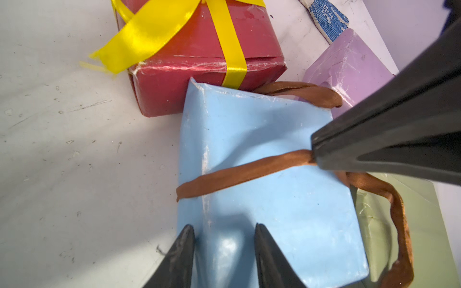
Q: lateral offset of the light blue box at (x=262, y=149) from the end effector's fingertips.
right: 2.5 cm
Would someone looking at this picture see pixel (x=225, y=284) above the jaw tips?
no
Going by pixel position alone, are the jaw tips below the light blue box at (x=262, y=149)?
yes
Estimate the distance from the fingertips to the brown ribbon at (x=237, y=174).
3.3 cm
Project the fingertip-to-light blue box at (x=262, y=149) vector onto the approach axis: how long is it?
3.6 cm
